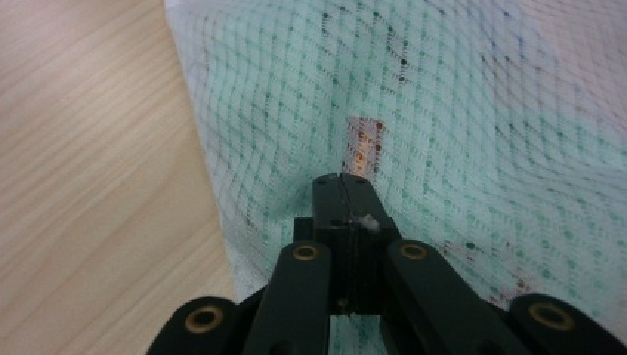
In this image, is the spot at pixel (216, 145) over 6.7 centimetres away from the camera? Yes.
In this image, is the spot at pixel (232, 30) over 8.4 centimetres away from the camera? Yes.
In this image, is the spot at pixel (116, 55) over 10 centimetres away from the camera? Yes.
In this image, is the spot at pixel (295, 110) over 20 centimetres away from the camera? No.
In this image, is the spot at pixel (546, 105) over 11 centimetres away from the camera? Yes.
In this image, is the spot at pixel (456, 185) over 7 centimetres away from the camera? Yes.
